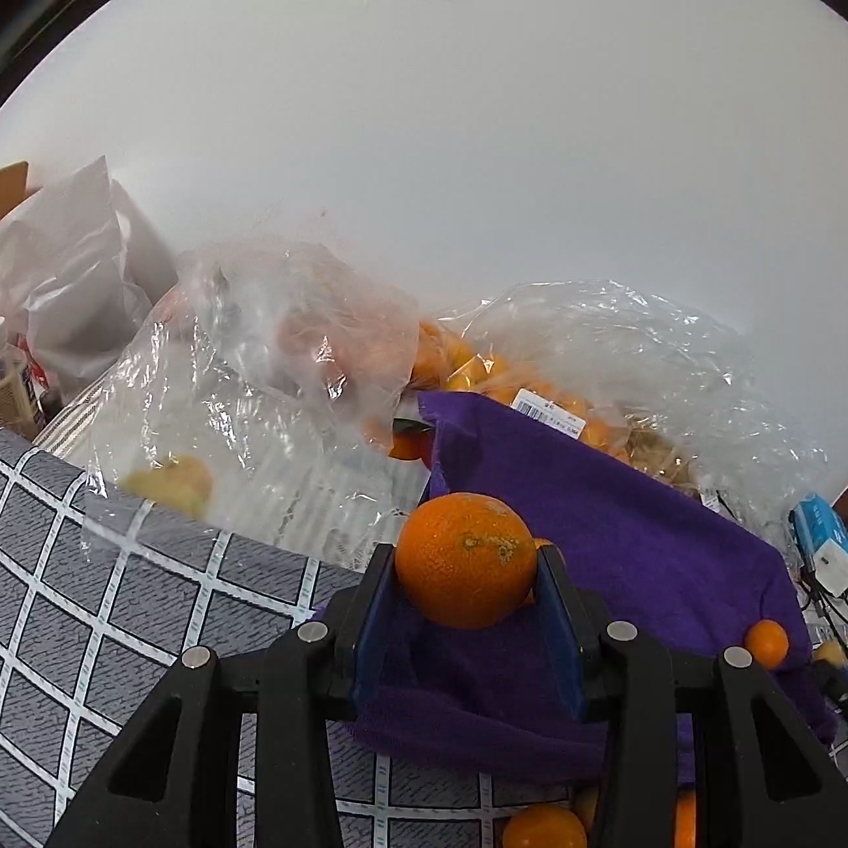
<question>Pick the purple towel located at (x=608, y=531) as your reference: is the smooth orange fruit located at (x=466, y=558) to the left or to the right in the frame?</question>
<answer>Left.</answer>
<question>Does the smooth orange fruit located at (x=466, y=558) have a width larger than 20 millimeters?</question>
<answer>Yes.</answer>
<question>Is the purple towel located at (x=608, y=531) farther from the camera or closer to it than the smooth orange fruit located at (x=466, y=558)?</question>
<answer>Farther.</answer>
